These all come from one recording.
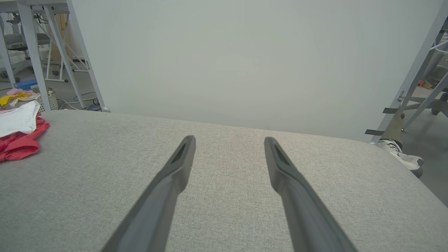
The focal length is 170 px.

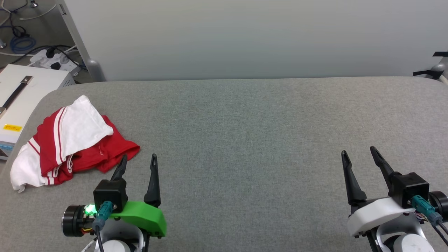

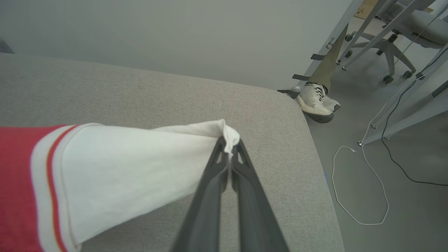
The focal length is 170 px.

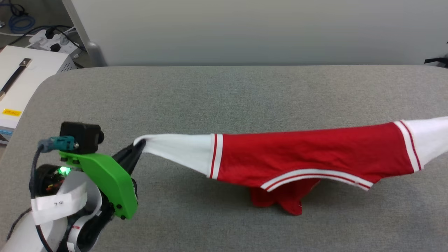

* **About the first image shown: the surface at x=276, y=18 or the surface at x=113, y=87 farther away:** The surface at x=113, y=87.
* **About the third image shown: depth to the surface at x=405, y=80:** 139.8 centimetres.
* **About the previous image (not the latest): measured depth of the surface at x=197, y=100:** 38.9 centimetres.
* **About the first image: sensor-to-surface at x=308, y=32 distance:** 50.8 centimetres.
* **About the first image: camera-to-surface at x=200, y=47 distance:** 59.1 centimetres.
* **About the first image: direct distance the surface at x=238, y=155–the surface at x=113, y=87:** 68.8 centimetres.
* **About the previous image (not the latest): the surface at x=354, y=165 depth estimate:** 82.5 centimetres.
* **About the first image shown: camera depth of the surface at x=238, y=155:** 35.1 centimetres.
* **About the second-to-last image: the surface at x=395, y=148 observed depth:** 92.8 centimetres.
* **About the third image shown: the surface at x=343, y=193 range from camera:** 72.8 centimetres.
